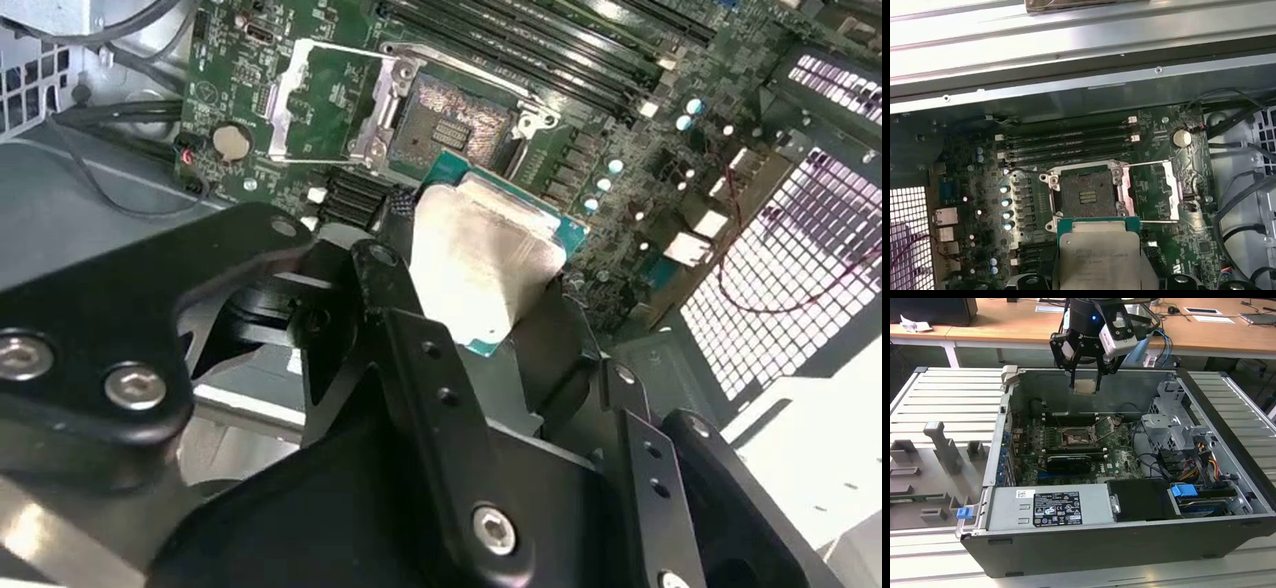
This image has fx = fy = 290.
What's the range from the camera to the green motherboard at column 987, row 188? 33.1 centimeters
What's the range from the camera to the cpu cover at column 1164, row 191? 32.8 centimeters
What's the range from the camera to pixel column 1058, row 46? 36.6 centimeters
